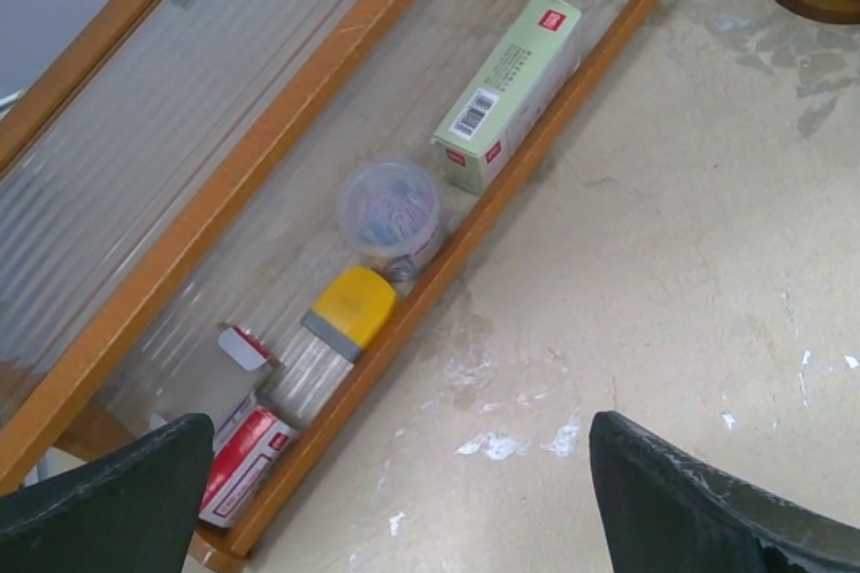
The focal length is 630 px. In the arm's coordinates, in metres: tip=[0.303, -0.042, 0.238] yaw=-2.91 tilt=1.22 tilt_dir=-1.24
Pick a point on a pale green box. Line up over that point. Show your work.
Pale green box: pixel (534, 57)
Spot straight below the gripper: (512, 511)
Offset right in the image ≈ 0.034 m
Offset up in the image ≈ 0.251 m
Image right, in the arm's axes = (cos(yaw), sin(yaw)) = (cos(-2.91), sin(-2.91)) = (-0.973, -0.230)
Image up, in the arm's axes = (-sin(yaw), cos(yaw)) = (0.230, -0.973)
Move = offset right × image right + offset up × image up = 0.034 × (-0.973, -0.230) + 0.251 × (0.230, -0.973) = (0.025, -0.252) m
Goal = tip + move = (0.303, -0.042) + (0.025, -0.252) = (0.328, -0.294) m
Length of the move = √(0.025² + (-0.252)²) = 0.253 m
Lined up before the move (within 0.02 m)? 0.253 ≥ 0.02, so no
